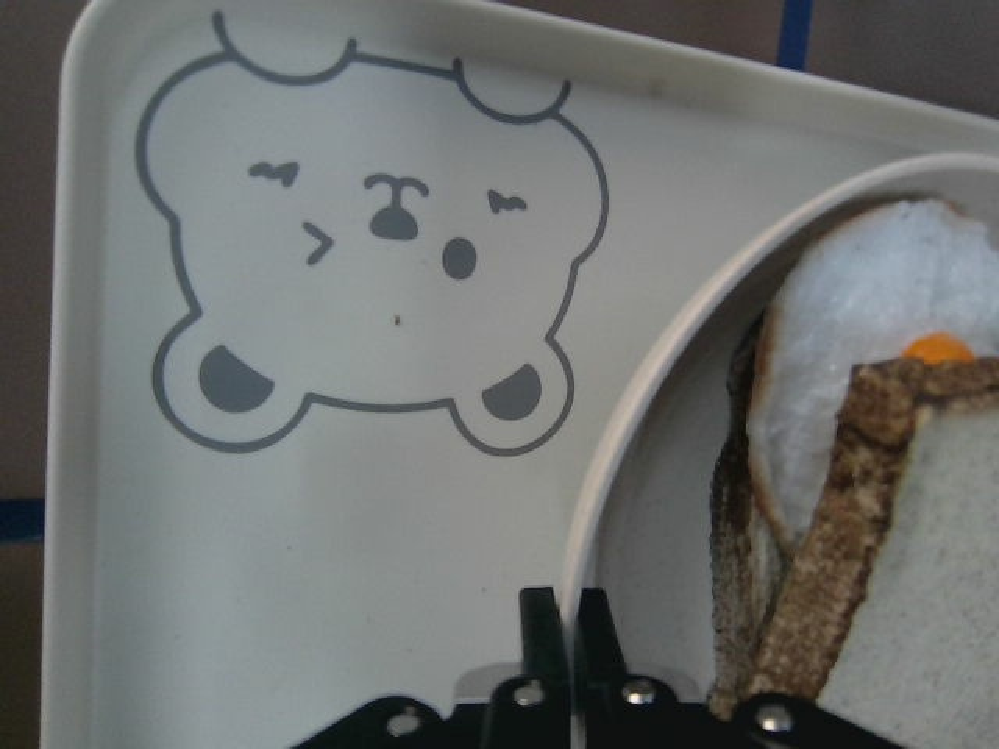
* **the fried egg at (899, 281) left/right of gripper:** right
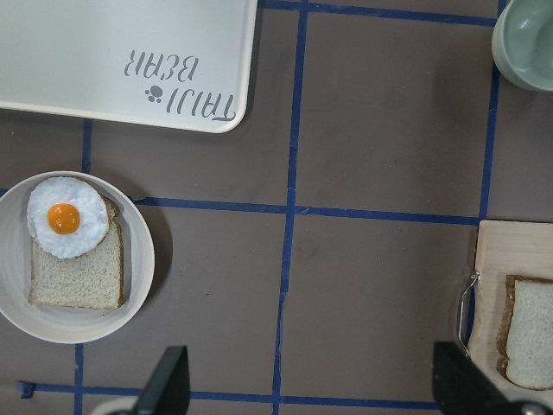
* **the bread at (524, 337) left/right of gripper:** right
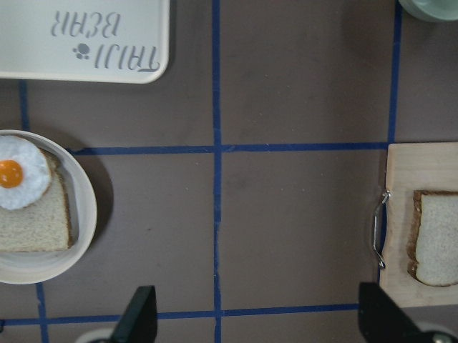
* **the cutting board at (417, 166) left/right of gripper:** right
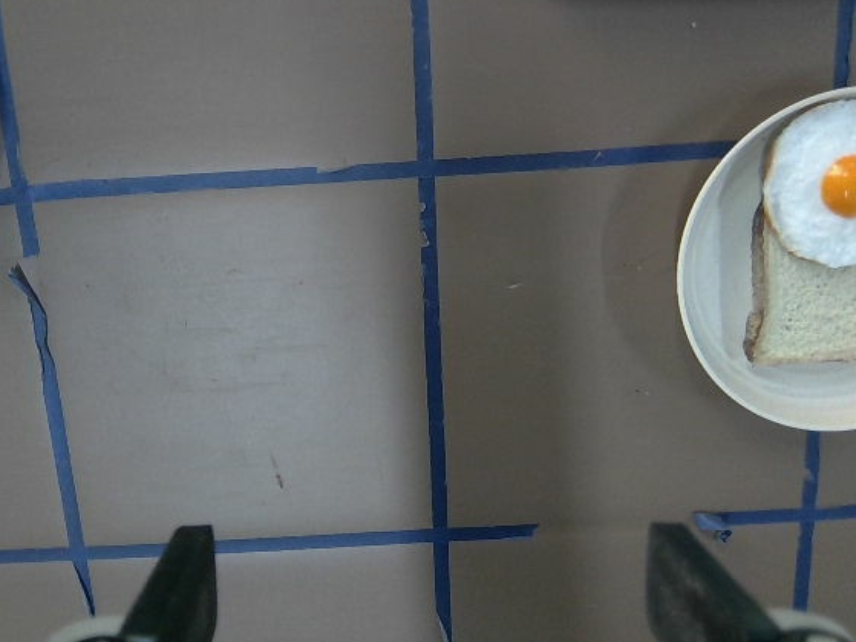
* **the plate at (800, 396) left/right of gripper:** right
